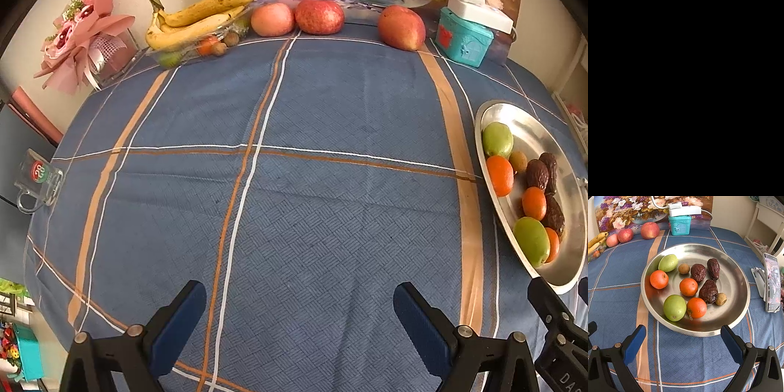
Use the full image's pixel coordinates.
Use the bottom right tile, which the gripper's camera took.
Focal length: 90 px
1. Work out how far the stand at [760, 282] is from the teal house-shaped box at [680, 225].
32.8 centimeters
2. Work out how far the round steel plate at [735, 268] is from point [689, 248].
13.0 centimeters
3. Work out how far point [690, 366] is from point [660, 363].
5.2 centimeters
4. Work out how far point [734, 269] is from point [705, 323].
15.1 centimeters
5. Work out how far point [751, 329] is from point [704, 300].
12.8 centimeters
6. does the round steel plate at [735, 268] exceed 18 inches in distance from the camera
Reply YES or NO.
NO
